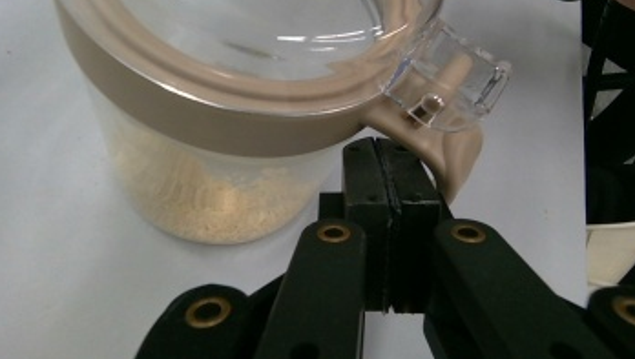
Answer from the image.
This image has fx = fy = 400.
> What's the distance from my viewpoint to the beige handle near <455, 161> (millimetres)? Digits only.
100
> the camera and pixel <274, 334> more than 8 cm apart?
No.
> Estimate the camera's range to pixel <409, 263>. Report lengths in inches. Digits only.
3.4
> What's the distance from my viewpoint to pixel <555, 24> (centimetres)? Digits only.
28.1
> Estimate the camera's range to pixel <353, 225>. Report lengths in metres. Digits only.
0.077
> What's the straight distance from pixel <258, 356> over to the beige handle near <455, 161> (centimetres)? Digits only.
7.1
